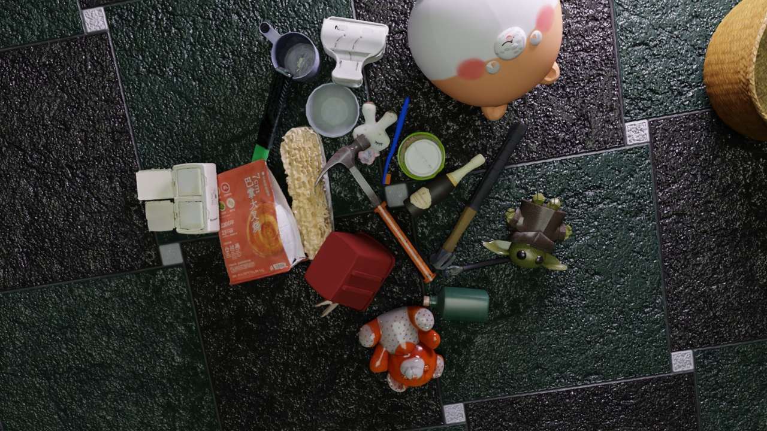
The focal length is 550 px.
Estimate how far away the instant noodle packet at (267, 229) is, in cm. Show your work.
Edge pixels: (240, 166), (270, 276)
Actual size across the view ≈ 22.6 cm
Size in the image = √((270 − 240)² + (276 − 166)²) = 114 px
Depth = focal length × actual size ÷ size in the image = 550 × 22.6 ÷ 114 = 109.0 cm
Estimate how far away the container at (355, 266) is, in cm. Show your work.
Edge pixels: (369, 235), (327, 300)
Actual size across the view ≈ 15.8 cm
Size in the image = √((369 − 327)² + (300 − 235)²) = 77 px
Depth = focal length × actual size ÷ size in the image = 550 × 15.8 ÷ 77 = 112.9 cm
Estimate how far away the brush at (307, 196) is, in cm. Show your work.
Edge pixels: (294, 127), (317, 252)
Actual size across the view ≈ 25.9 cm
Size in the image = √((317 − 294)² + (252 − 127)²) = 127 px
Depth = focal length × actual size ÷ size in the image = 550 × 25.9 ÷ 127 = 112.2 cm
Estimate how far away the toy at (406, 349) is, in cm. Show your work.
Edge pixels: (390, 310), (416, 386)
Actual size across the view ≈ 16.9 cm
Size in the image = √((416 − 390)² + (386 − 310)²) = 80 px
Depth = focal length × actual size ÷ size in the image = 550 × 16.9 ÷ 80 = 116.2 cm
